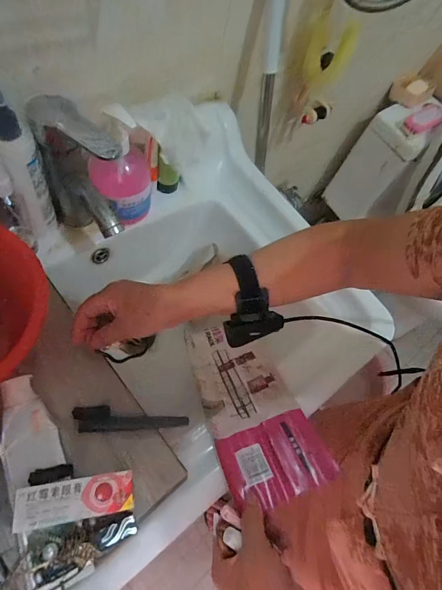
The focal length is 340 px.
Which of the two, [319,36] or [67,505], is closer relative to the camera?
[67,505]

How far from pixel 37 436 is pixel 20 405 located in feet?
0.12

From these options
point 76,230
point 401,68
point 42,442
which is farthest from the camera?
point 401,68

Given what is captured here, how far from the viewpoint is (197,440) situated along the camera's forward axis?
39.4 cm

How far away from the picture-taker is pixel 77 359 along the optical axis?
38.9cm

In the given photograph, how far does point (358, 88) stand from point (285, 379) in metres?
0.79

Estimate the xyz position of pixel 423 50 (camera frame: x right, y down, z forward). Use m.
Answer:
(0.503, -0.607, 0.837)

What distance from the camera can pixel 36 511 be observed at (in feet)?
0.96

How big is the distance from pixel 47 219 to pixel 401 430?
0.48 metres

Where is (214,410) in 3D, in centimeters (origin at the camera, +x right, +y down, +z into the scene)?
(-0.8, 14.2, 41.4)

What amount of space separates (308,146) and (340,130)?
0.10m

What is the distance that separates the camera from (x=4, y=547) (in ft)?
0.98

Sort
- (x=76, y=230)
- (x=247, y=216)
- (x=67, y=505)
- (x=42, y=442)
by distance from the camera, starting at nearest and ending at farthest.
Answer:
(x=67, y=505)
(x=42, y=442)
(x=76, y=230)
(x=247, y=216)

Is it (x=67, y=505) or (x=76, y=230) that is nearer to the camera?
(x=67, y=505)

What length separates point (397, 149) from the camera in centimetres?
89.0

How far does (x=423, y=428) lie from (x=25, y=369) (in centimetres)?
37.8

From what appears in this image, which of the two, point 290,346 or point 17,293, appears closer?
point 17,293

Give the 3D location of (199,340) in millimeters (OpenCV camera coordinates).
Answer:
(-34, 69, 518)

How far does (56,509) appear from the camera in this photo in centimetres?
30.0

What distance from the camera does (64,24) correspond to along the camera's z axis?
1.154ft

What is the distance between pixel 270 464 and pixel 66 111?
45.0 cm

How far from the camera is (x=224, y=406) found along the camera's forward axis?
42.0cm

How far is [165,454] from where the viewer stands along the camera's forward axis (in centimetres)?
36.9
